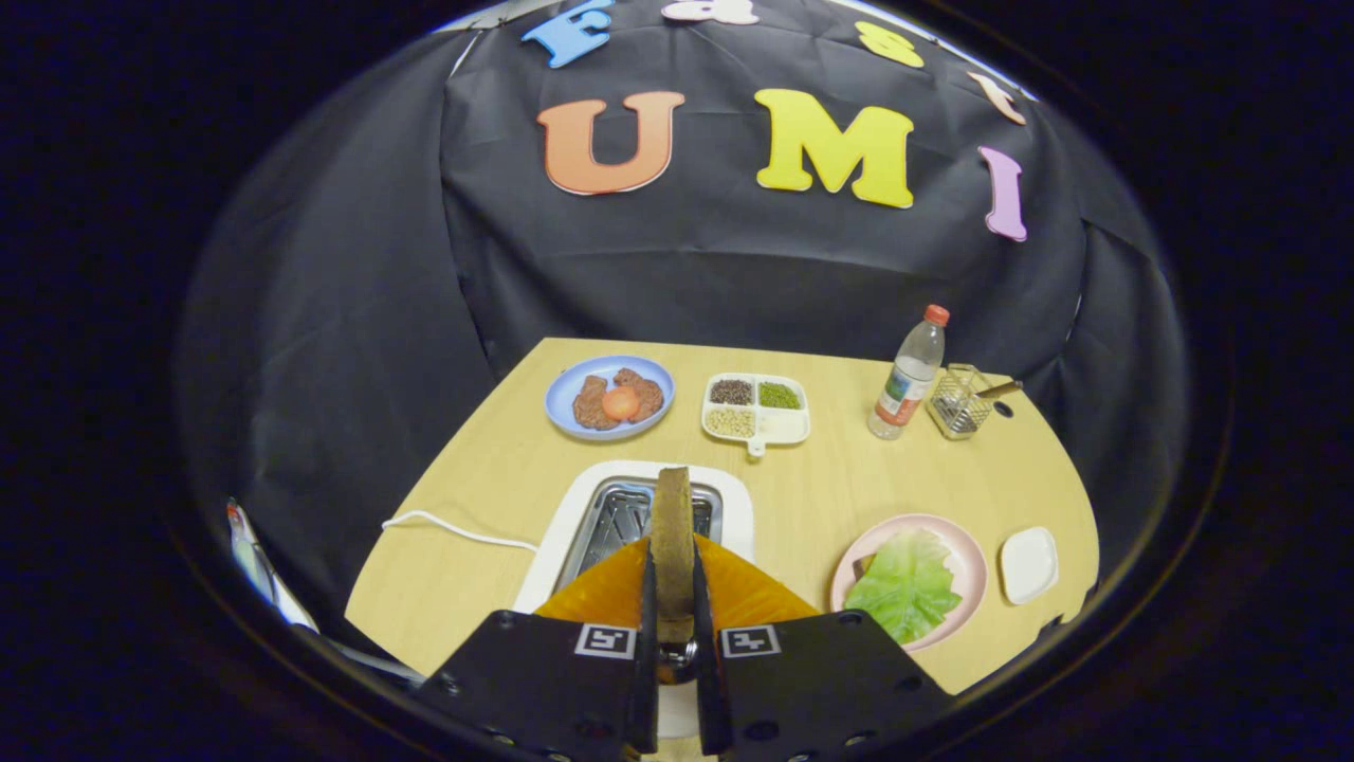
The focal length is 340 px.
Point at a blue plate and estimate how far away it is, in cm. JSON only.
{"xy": [604, 366], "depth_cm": 58.7}
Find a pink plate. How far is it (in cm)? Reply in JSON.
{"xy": [904, 522], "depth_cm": 29.6}
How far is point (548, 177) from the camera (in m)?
0.558
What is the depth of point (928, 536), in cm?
27.3
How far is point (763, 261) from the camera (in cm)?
68.0
